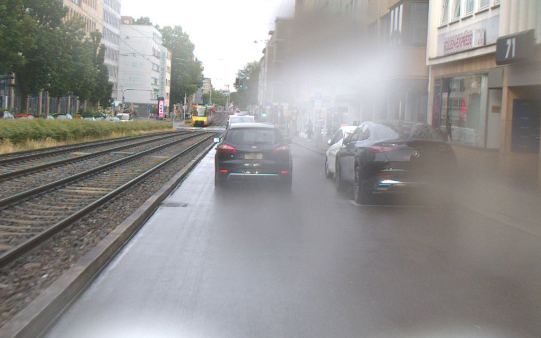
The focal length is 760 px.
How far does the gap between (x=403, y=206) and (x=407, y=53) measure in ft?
43.7

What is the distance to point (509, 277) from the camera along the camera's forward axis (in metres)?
7.99

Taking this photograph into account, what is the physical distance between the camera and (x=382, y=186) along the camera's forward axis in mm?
14308

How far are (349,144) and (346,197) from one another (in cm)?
153

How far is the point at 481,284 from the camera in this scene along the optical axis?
7.62 m

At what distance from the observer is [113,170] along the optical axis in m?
22.7

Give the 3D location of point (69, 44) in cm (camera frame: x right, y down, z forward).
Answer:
(-1874, -1104, 7026)

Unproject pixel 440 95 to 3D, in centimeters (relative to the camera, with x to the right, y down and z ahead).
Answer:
(556, -230, 2498)

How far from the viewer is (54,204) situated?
45.8ft

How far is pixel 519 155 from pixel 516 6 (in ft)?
11.4

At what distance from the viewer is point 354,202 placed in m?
15.0

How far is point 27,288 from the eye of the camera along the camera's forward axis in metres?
6.51

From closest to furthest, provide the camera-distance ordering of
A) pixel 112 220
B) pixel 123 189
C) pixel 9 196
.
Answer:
pixel 112 220
pixel 9 196
pixel 123 189

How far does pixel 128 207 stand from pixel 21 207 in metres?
1.92

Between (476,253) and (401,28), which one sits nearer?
(476,253)

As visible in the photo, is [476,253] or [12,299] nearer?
[12,299]

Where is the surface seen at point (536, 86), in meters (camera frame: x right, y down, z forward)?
(6.53, -1.93, 18.77)

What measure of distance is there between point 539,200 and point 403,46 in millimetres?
12738

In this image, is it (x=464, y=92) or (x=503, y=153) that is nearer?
(x=503, y=153)

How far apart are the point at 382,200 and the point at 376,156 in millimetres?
852

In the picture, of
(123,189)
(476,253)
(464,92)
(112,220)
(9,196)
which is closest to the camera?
(476,253)

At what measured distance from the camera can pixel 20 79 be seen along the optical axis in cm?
5847

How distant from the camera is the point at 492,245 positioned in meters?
10.1
